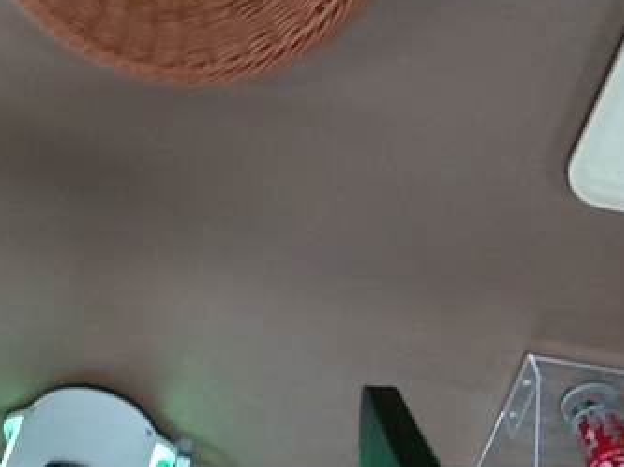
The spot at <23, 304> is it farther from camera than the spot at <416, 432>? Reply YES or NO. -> YES.
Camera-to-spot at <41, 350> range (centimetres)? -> 71.8 cm.
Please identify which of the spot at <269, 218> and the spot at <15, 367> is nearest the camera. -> The spot at <269, 218>.
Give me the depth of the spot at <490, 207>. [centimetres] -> 62.0 cm.
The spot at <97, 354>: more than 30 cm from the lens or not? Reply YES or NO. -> YES.
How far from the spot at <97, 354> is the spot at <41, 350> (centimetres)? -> 5.9 cm.
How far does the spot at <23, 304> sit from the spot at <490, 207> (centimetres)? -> 44.2 cm.
